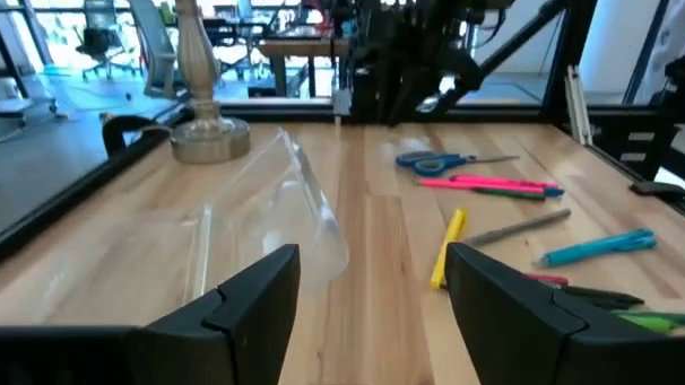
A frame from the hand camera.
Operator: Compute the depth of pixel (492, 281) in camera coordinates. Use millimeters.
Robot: Somewhere near 79 millimeters.
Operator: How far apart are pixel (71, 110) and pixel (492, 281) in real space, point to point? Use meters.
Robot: Roughly 4.079 meters.
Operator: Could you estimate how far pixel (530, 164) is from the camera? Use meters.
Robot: The depth is 0.544 meters.
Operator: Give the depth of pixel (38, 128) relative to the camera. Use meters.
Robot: I'd estimate 3.112 meters.
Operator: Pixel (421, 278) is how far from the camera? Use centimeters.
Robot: About 33.1 centimeters.
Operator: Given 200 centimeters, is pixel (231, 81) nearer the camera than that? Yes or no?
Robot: No.
